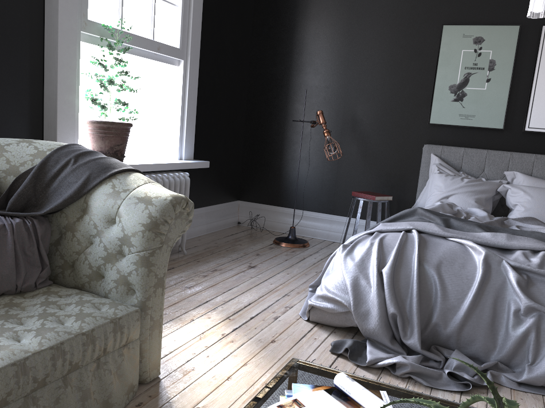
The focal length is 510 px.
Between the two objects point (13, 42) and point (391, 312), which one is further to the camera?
point (13, 42)

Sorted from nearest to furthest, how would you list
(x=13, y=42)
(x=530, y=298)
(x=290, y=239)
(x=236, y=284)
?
1. (x=530, y=298)
2. (x=13, y=42)
3. (x=236, y=284)
4. (x=290, y=239)

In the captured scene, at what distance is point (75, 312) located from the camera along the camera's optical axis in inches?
86.8

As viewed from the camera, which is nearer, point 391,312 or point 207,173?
point 391,312

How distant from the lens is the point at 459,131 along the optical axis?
18.5 ft

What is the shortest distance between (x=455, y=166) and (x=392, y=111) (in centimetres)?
97

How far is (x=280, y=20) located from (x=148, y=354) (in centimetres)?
496

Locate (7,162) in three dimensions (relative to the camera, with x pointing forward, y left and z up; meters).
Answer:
(2.57, 1.33, 0.21)

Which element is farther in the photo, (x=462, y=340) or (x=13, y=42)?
(x=13, y=42)

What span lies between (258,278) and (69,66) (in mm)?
2266

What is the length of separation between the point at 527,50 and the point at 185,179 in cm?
376

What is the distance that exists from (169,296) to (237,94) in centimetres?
333

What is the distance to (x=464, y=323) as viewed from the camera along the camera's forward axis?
119 inches

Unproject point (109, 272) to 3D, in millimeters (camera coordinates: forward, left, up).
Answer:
(2485, 797, -334)

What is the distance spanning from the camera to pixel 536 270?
9.88 feet

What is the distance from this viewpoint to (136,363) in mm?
2410

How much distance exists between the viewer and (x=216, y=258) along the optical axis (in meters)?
5.03

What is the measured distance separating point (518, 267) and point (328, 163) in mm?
3428

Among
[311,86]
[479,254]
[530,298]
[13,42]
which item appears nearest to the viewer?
[530,298]

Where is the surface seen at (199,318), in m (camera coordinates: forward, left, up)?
(3.44, 0.49, -0.78)

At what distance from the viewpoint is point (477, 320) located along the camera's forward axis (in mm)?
3016

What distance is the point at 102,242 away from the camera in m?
2.50

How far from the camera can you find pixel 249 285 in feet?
14.0
